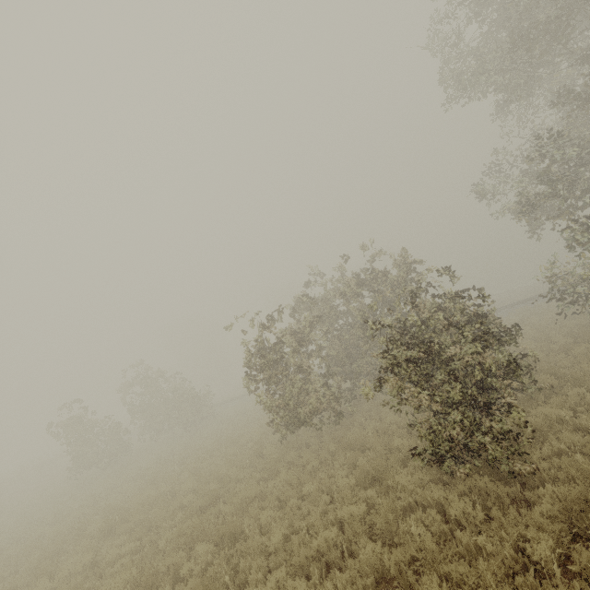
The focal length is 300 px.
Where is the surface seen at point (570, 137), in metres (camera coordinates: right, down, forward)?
(11.73, -6.70, 12.58)

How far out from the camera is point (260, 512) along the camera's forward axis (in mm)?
8109

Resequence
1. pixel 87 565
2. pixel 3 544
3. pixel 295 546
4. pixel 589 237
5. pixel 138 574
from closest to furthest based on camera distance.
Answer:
pixel 295 546 < pixel 138 574 < pixel 87 565 < pixel 589 237 < pixel 3 544

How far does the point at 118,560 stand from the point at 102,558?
1057 mm

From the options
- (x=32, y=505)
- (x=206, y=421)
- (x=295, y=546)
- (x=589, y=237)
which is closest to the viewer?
(x=295, y=546)

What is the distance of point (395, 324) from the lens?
8938mm

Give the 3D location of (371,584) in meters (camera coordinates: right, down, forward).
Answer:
(1.30, 4.92, 5.02)

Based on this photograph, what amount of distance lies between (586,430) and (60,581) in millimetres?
14195

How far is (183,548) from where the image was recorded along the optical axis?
800 centimetres

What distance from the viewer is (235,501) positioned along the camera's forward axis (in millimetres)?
9000

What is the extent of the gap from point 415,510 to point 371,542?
1.41 m

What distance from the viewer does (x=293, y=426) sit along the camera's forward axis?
11.3m

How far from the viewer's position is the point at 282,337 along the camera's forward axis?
10.7 meters

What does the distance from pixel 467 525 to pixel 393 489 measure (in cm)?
198

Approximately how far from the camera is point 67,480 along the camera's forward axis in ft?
73.5

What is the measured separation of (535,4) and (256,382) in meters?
16.4

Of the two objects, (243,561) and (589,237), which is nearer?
(243,561)

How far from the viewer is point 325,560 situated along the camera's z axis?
591 centimetres

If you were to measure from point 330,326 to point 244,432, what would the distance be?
909 cm

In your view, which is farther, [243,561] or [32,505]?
[32,505]

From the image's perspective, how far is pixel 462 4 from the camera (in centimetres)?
1302

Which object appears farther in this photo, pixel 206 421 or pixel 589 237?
pixel 206 421

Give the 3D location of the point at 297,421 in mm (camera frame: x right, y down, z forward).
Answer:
(90, 4925, 11461)
